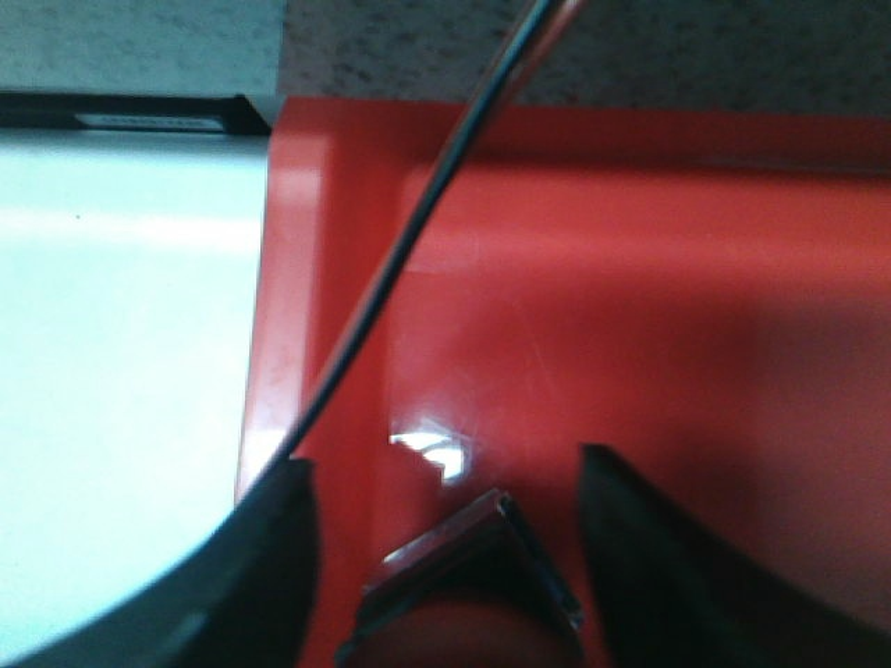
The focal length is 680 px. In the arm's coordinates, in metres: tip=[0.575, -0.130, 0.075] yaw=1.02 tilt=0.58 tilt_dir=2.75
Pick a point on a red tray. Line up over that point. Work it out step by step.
Red tray: at (655, 284)
Where the gripper would land: (471, 493)
Offset right in the image ~ 0.046 m
Offset up in the image ~ 0.048 m
Image right, in the arm's axes = (cos(yaw), sin(yaw)) = (cos(1.02), sin(1.02)) = (0.523, 0.852)
Image up, in the arm's axes = (-sin(yaw), cos(yaw)) = (-0.852, 0.523)
Move = offset right * image right + offset up * image up = 0.046 * (0.523, 0.852) + 0.048 * (-0.852, 0.523) = (-0.017, 0.064) m
Target = tip + move = (0.575, -0.130) + (-0.017, 0.064) = (0.558, -0.066) m
Distance to move = sqrt((-0.017)**2 + 0.064**2) = 0.066 m
Lined up before the move (within 0.02 m)? 0.066 >= 0.02, so no
